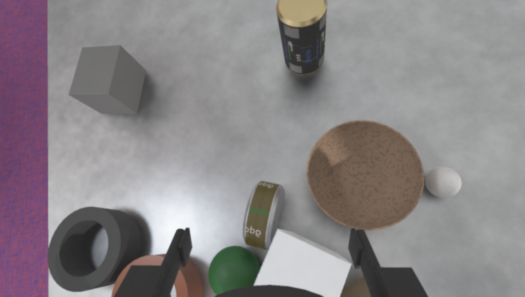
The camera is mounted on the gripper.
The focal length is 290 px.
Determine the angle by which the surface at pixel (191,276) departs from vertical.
0°

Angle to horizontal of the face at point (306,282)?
0°

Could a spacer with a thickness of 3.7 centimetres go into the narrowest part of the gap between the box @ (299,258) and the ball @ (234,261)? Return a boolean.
false

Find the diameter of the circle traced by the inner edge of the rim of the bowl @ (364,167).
13.6 centimetres

